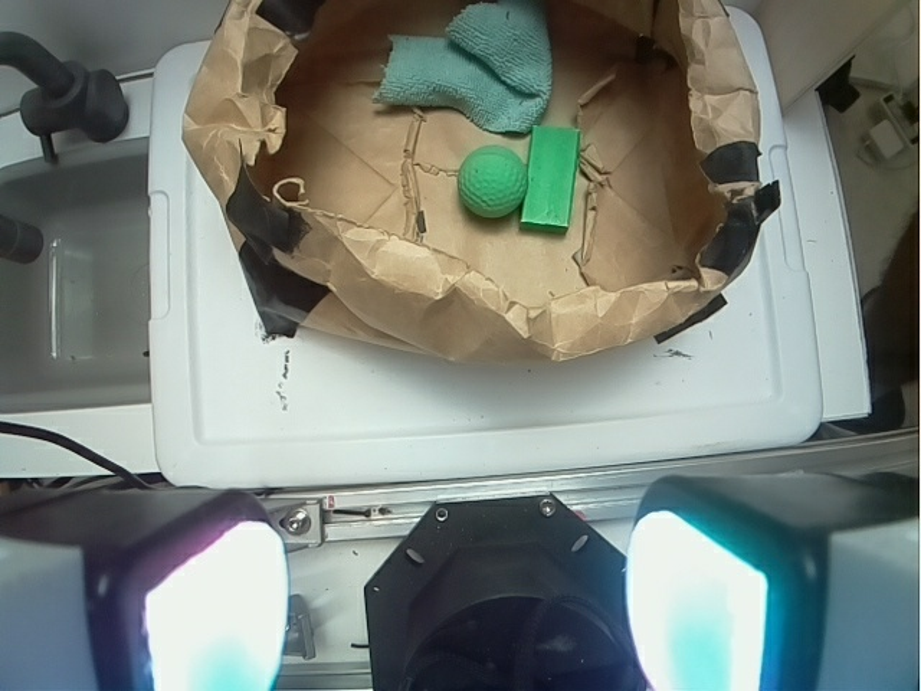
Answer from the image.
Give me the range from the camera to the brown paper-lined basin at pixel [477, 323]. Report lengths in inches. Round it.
7 in
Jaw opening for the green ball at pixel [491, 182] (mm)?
38 mm
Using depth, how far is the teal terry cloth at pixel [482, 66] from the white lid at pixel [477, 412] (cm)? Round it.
21 cm
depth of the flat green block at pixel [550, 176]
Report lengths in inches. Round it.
11 in
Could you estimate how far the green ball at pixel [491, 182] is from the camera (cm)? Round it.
26 cm
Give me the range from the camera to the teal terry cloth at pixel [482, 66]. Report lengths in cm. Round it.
28 cm
